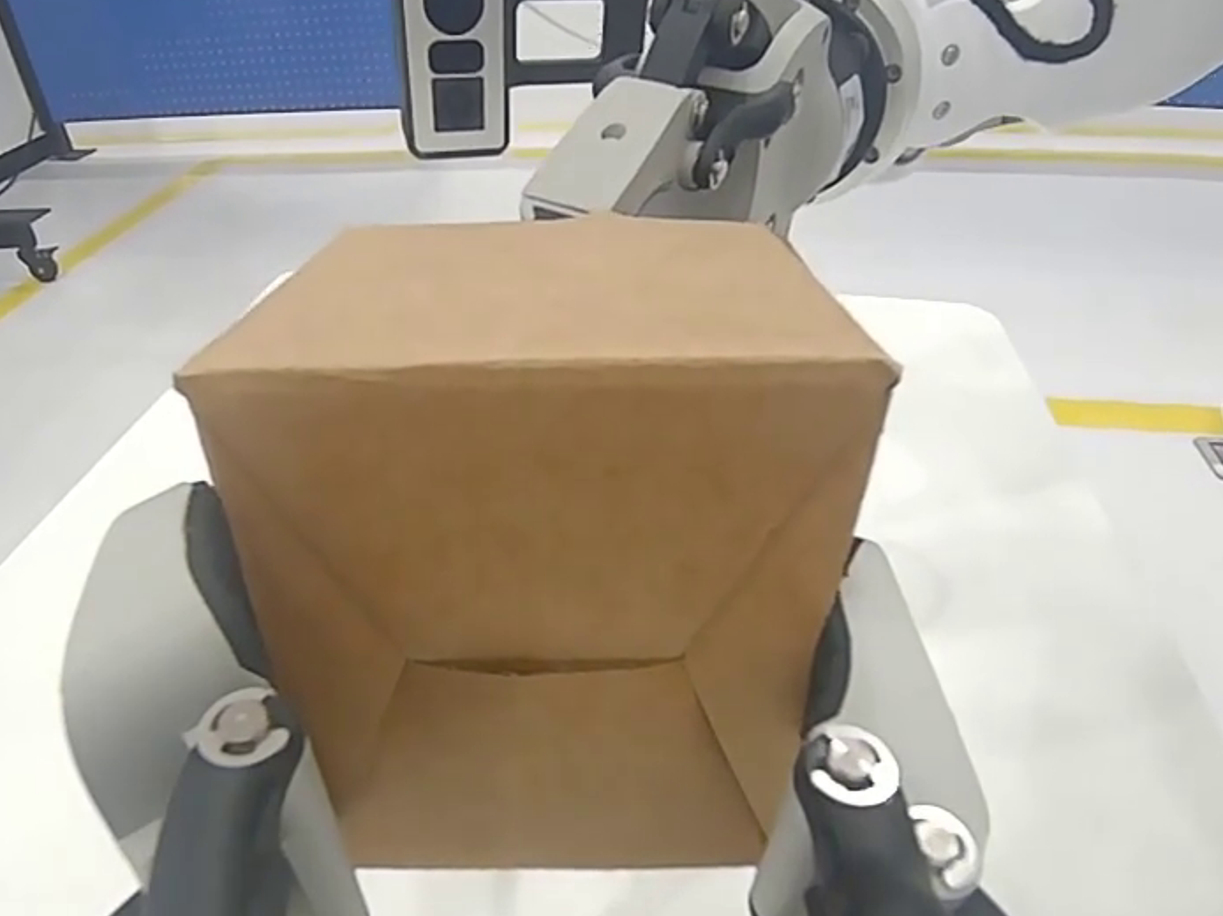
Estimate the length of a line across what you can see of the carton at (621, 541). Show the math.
Physical size ≈ 7.3 cm
Edges: (237, 541), (848, 541)
Size in the image = 848 - 237 = 611 px
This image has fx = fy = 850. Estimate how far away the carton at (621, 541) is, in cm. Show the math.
Distance from the camera = focal length * physical size / size in the image = 850 * 7.3 / 611 = 10.2 cm
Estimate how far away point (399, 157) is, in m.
3.040
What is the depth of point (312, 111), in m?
3.110
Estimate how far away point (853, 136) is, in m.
0.260
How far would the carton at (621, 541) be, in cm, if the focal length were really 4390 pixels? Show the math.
Distance from the camera = focal length * physical size / size in the image = 4390 * 7.3 / 611 = 52.5 cm
